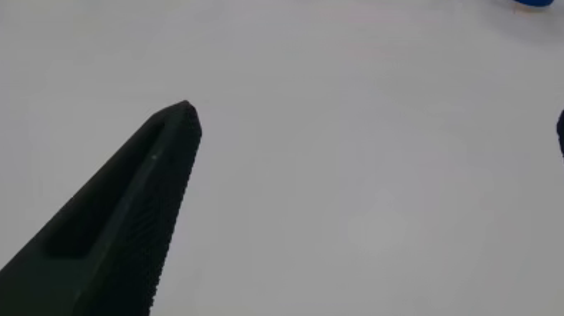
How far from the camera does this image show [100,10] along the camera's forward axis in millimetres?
408

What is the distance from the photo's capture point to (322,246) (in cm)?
26.1

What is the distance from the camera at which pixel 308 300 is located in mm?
240

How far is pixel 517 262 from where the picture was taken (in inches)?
10.09

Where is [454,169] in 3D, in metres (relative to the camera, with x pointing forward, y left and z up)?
(0.303, -0.117, -0.008)

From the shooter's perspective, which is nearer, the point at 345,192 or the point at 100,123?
the point at 345,192

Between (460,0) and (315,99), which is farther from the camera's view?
(460,0)

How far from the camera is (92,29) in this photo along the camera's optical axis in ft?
1.279

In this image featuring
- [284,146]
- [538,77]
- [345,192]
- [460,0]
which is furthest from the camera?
[460,0]

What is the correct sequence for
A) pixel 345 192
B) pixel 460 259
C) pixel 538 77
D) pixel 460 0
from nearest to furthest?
pixel 460 259
pixel 345 192
pixel 538 77
pixel 460 0

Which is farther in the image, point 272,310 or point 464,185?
point 464,185

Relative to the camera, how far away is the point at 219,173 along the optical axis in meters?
0.294

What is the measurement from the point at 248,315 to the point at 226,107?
152 mm

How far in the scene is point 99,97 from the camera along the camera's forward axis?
33.6 centimetres

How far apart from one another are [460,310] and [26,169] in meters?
0.257

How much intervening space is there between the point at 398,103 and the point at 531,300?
6.58 inches

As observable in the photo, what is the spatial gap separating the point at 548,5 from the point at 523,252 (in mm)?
333

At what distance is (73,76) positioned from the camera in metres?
0.350

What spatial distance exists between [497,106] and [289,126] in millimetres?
168

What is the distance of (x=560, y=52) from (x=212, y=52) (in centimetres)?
32.2

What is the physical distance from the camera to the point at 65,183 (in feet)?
0.935

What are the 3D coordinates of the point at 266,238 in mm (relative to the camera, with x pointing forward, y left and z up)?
(264, 7, -44)

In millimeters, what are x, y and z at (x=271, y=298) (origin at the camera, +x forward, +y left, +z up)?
(241, 5, -71)
